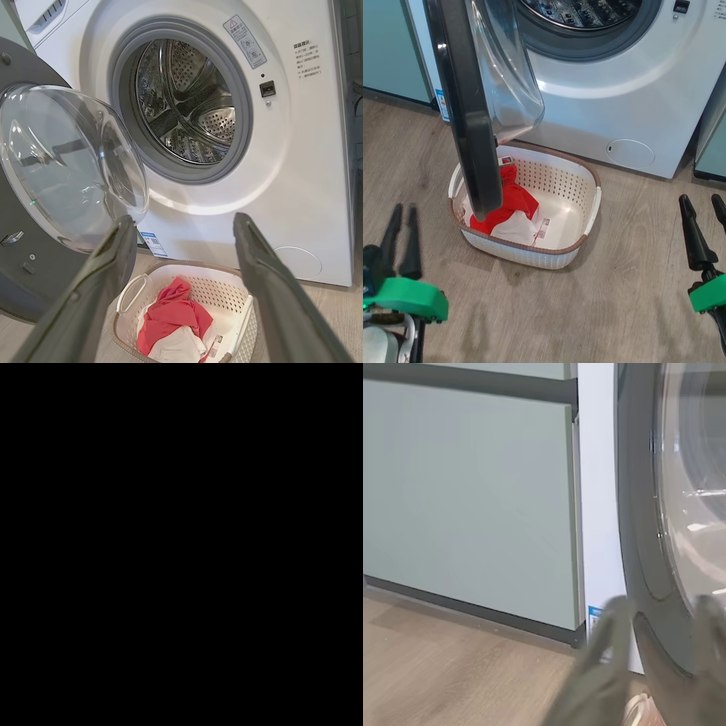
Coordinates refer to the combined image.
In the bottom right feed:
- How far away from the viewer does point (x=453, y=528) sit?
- About 852 mm.
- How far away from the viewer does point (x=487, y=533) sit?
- About 816 mm.
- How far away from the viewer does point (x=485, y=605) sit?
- About 910 mm.
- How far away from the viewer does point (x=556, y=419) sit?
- About 636 mm.
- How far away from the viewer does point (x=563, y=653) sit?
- About 906 mm.
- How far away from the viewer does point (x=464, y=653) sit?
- About 947 mm.
